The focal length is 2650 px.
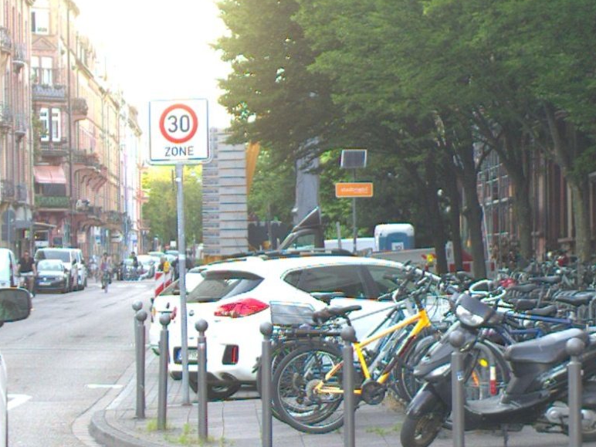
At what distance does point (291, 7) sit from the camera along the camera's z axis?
58.8 metres

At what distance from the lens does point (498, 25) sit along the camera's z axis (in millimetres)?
41196

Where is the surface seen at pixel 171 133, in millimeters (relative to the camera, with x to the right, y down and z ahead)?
(-1192, -833, 24838)

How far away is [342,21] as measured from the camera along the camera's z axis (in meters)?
51.8

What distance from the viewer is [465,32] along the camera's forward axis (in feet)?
134

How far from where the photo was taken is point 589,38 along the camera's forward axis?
112 ft

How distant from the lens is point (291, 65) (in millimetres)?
58392

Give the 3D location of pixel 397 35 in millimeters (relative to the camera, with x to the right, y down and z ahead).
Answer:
(1589, -2997, 42594)

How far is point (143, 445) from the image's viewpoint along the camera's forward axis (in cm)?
2095

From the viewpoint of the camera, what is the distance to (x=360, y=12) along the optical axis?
48.6 m

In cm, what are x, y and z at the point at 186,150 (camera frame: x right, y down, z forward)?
(-106, -68, 2519)

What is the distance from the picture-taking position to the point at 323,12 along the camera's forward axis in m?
57.4
